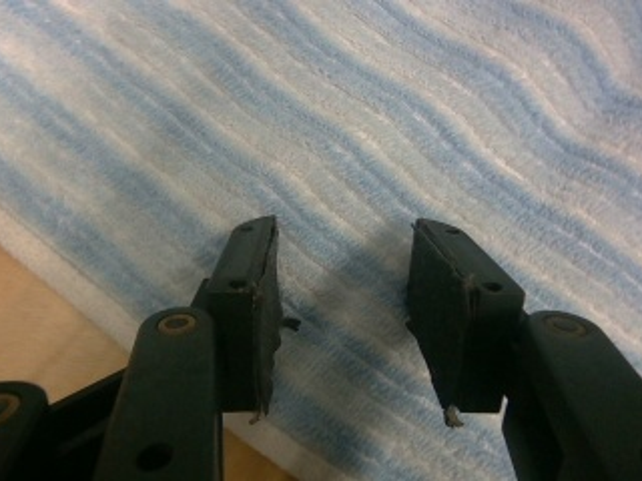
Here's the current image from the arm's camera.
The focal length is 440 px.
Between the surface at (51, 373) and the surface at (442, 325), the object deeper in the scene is the surface at (51, 373).
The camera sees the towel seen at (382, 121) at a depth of 118 mm.
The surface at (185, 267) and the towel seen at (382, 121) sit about 65 mm from each other.
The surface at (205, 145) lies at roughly 114 mm from the camera.
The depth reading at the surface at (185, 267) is 111 mm.
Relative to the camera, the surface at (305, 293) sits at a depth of 115 mm.
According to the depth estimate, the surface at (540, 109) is 122 mm from the camera.
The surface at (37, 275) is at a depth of 108 mm.
